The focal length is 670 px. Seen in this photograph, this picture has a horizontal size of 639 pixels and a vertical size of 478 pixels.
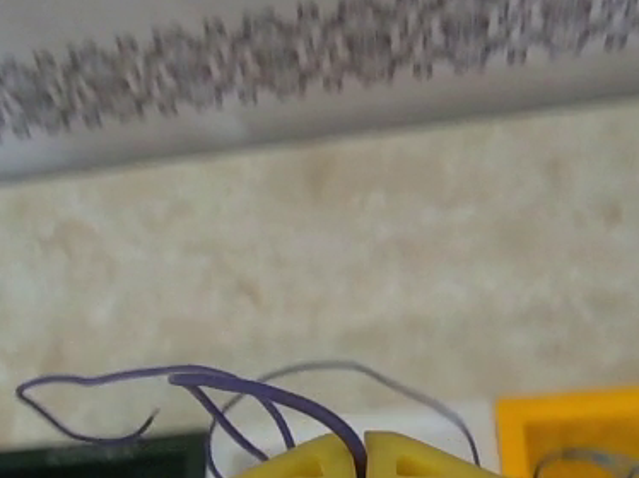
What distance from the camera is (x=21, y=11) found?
1.348 ft

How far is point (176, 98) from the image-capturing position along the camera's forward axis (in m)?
0.47

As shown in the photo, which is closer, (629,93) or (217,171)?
(629,93)

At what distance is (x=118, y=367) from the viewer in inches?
16.63

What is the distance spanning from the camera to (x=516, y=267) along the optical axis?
0.38 meters

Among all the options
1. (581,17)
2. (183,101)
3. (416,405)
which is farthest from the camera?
(183,101)

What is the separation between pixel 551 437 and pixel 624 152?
0.21 m

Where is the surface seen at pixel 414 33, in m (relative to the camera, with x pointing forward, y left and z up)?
(0.403, -0.058, 0.126)

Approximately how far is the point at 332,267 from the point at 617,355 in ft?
0.56

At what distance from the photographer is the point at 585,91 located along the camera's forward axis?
0.43 meters

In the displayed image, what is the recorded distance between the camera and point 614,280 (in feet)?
1.18

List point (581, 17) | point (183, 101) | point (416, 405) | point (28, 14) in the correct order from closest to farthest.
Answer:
1. point (416, 405)
2. point (581, 17)
3. point (28, 14)
4. point (183, 101)

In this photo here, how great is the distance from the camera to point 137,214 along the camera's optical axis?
0.49 metres

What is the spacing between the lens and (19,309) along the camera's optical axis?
469mm

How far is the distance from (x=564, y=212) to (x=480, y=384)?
11.7 centimetres

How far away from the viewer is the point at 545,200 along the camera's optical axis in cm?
39.9

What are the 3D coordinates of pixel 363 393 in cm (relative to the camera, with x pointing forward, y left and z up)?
(36.9, -2.4, -8.4)

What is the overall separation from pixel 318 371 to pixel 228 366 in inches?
2.21

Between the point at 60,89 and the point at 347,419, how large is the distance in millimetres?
295

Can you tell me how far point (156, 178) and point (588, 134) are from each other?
11.91 inches

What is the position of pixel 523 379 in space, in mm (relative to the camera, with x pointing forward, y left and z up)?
(348, -107, -73)

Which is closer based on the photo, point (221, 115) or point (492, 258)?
point (492, 258)
